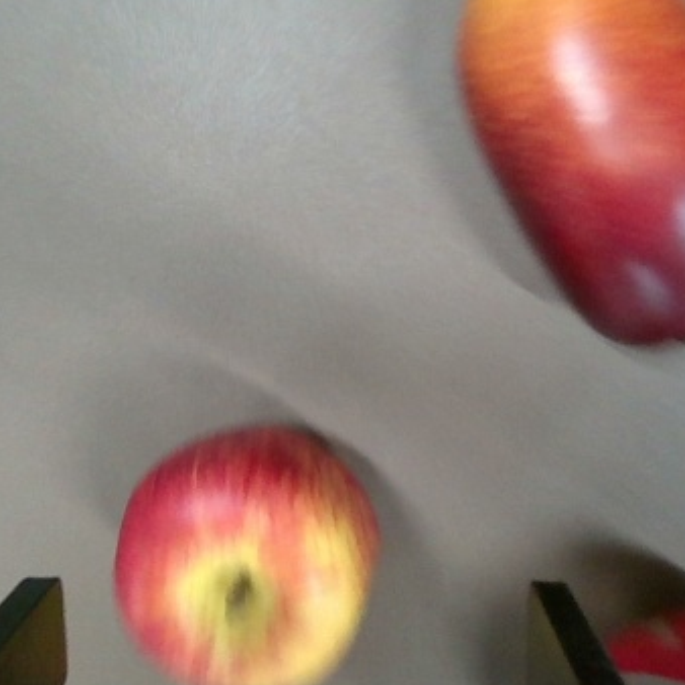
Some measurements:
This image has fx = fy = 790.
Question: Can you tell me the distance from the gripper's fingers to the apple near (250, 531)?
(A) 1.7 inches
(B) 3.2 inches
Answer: (A)

